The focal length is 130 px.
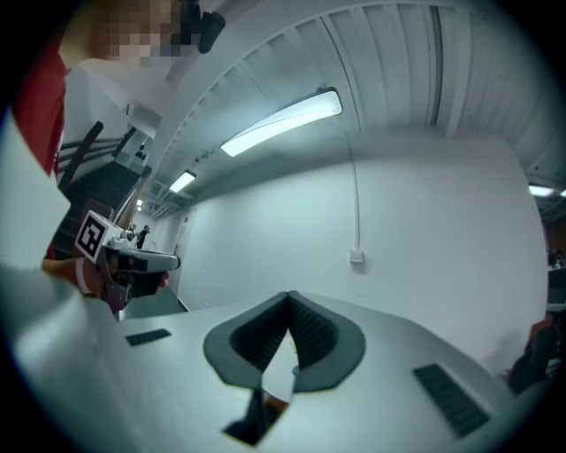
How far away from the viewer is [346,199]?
1063 mm

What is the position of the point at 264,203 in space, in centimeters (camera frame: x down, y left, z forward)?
(-25.7, 24.2, 157.7)

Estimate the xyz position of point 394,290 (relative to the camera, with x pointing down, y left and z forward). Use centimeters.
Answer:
(43.0, -71.2, 66.8)

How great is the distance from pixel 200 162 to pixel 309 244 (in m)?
2.444

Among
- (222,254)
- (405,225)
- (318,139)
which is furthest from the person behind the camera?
(222,254)

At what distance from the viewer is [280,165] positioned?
1675 millimetres

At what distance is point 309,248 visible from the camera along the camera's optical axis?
3.590 feet

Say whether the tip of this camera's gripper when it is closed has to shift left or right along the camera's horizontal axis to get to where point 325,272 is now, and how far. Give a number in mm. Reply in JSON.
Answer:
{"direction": "right", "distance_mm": 311}

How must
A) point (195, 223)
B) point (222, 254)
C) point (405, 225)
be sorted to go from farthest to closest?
point (195, 223) > point (222, 254) > point (405, 225)

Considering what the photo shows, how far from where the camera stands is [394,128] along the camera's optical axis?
98.4 centimetres

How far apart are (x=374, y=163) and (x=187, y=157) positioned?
9.355 ft

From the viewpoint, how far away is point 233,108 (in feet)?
3.781

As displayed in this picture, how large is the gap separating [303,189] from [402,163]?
0.965 metres

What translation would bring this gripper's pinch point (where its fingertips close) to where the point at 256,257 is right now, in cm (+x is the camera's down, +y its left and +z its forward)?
(29.9, 29.8, 125.5)

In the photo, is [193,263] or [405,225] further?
[193,263]

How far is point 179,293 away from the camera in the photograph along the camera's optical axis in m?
2.096

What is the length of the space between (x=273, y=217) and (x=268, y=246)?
31.8 cm

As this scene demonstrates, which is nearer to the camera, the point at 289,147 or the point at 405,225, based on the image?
the point at 405,225

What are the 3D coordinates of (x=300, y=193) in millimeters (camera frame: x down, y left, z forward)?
(-320, -156, 1341)

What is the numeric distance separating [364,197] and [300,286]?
0.891 m

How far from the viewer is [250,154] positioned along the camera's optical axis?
1.864 m

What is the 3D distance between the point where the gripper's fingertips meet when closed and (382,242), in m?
0.991

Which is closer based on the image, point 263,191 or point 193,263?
point 263,191

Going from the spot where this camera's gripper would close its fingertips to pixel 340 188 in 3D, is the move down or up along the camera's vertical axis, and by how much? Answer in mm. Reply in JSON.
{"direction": "up", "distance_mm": 381}

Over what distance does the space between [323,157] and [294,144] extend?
0.490 m

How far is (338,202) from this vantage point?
109.5 centimetres

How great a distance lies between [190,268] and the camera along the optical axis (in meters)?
2.100
